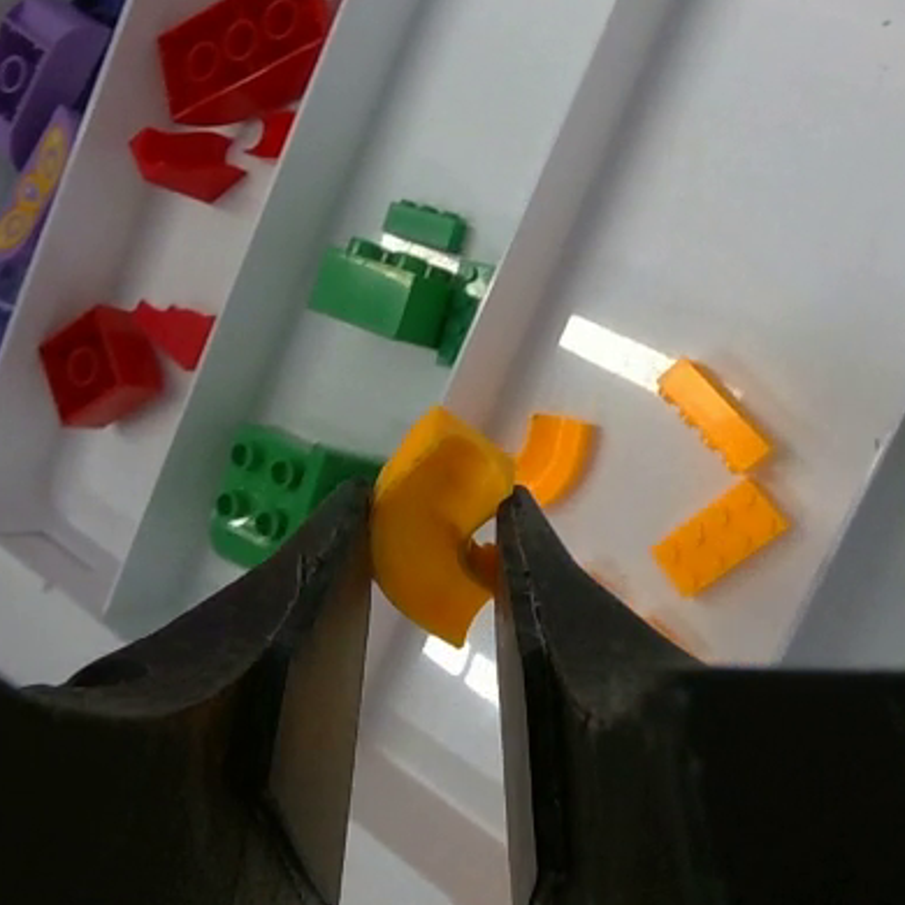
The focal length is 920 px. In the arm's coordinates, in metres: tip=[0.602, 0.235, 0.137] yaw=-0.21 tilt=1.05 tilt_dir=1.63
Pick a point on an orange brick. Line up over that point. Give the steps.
Orange brick: at (444, 527)
Going straight down, the gripper lands at: (434, 505)
Gap right in the image ≈ 0.007 m
Gap up in the image ≈ -0.003 m
Image right, in the arm's axes = (cos(yaw), sin(yaw)) = (cos(-0.21), sin(-0.21)) = (0.978, -0.208)
Image up, in the arm's axes = (-sin(yaw), cos(yaw)) = (0.208, 0.978)
Move = gap right × image right + gap up × image up = 0.007 × (0.978, -0.208) + (-0.003) × (0.208, 0.978) = (0.006, -0.004) m
Goal = tip + move = (0.602, 0.235) + (0.006, -0.004) = (0.608, 0.231) m
Length of the move = √(0.006² + (-0.004)²) = 0.007 m
Lined up to begin with (within 0.02 m)? 0.007 < 0.02, so yes
